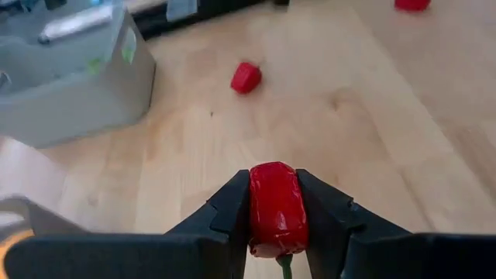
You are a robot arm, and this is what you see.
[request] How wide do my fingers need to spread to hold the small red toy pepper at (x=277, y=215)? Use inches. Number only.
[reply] 0.7
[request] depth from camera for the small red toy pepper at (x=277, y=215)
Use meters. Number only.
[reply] 0.082
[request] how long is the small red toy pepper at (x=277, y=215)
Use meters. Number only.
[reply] 0.036
